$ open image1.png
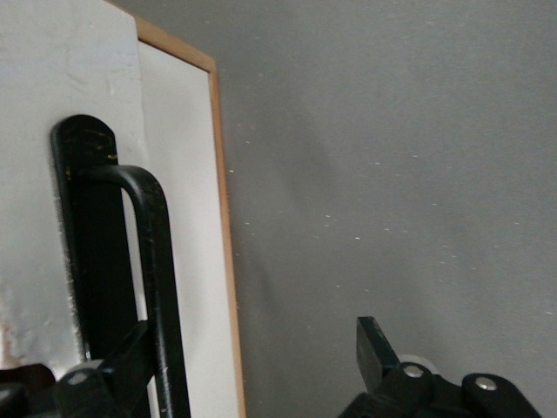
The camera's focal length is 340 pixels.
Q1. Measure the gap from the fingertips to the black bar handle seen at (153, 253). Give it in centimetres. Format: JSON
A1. {"value_cm": 7.1}

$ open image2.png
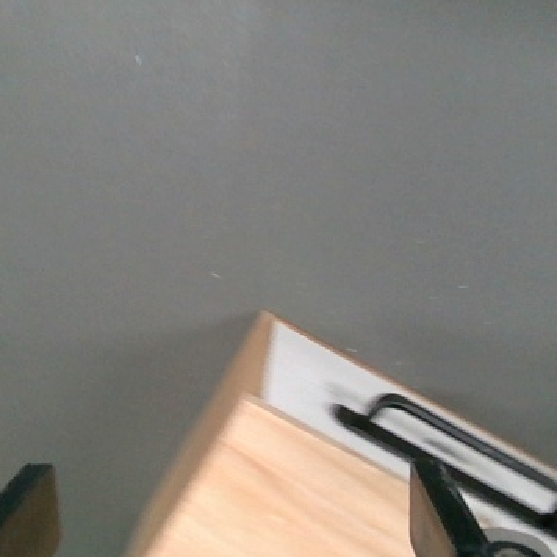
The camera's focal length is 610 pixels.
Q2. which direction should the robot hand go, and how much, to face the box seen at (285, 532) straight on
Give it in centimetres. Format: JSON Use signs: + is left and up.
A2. {"left_cm": -1.7, "up_cm": -12.4}

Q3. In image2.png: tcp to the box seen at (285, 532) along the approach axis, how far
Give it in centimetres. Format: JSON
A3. {"value_cm": 21.4}

